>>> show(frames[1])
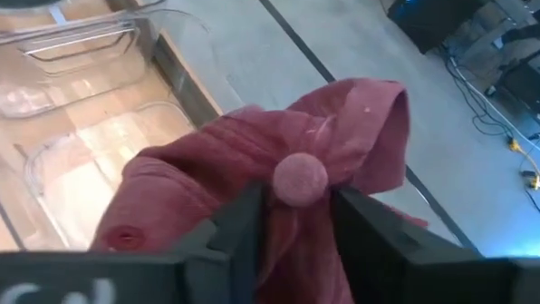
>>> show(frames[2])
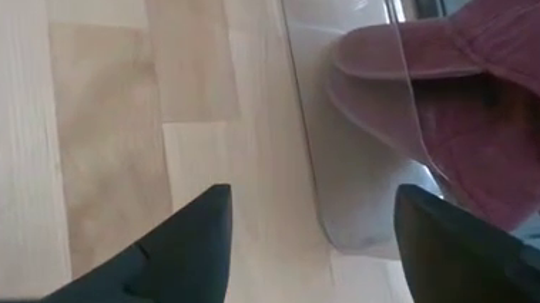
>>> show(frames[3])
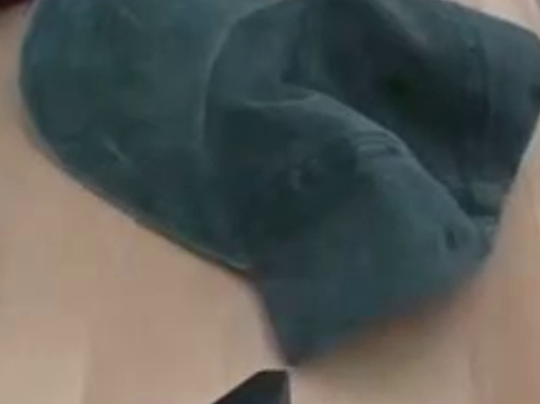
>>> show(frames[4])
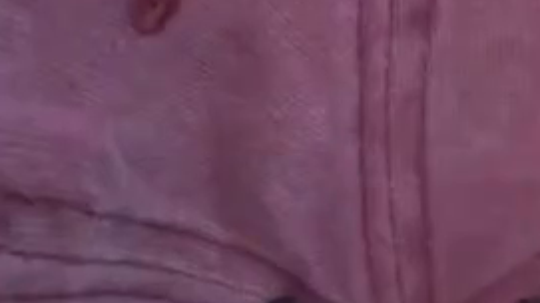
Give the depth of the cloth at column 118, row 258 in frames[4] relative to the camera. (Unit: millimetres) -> Roughly 111 millimetres
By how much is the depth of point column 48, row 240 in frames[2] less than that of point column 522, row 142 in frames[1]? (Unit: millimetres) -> 2296 millimetres
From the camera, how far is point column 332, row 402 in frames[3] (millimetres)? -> Roughly 292 millimetres
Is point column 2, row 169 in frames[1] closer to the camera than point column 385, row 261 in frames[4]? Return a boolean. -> False
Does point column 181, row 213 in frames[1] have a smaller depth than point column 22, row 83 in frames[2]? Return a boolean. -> True
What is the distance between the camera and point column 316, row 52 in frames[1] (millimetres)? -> Roughly 1877 millimetres
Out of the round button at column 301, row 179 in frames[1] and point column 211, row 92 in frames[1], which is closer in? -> The round button at column 301, row 179 in frames[1]
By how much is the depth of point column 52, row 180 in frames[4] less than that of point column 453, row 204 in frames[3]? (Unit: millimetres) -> 195 millimetres
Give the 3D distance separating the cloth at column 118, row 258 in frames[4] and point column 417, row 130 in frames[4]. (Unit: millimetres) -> Roughly 54 millimetres
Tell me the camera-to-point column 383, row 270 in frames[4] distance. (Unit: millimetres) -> Roughly 104 millimetres
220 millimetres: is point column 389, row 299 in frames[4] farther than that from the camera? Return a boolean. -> False
